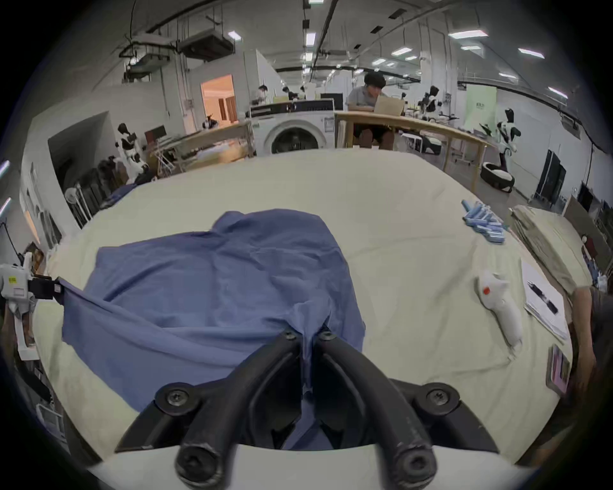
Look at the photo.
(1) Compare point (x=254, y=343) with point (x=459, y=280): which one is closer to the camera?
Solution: point (x=254, y=343)
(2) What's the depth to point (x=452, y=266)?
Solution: 24.3 centimetres
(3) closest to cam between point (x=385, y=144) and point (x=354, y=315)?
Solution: point (x=354, y=315)
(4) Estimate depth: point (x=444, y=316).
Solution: 18.3 centimetres
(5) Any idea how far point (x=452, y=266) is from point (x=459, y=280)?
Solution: 3.0 centimetres
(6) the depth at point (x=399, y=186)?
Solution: 47.0 centimetres
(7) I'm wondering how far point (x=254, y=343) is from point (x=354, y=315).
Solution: 11.2 centimetres
